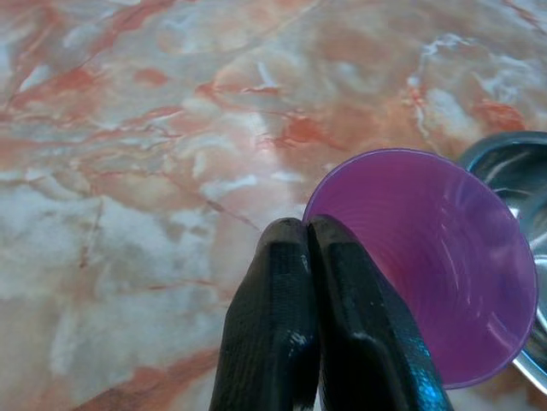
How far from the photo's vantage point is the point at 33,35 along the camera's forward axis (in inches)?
11.22

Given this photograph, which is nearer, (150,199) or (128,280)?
(128,280)

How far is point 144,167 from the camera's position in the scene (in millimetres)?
230

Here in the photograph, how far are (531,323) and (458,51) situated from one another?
0.294 m

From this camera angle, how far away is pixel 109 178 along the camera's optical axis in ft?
0.732

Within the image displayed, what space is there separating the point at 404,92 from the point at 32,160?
0.928 feet

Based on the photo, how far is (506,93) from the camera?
29.4 cm

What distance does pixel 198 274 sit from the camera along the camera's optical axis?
0.197m

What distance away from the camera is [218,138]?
247mm

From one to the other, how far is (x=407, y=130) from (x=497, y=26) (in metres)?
0.185

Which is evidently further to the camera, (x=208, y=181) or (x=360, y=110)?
(x=360, y=110)

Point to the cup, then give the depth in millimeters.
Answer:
(427, 265), 146 millimeters

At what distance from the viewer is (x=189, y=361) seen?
0.175 m

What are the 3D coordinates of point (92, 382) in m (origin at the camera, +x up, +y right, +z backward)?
(-0.084, -0.087, -0.168)

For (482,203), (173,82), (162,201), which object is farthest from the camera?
(173,82)

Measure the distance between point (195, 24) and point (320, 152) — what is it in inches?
6.77

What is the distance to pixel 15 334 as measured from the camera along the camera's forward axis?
175mm

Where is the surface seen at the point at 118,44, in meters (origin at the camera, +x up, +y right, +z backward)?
(0.136, -0.128, -0.287)
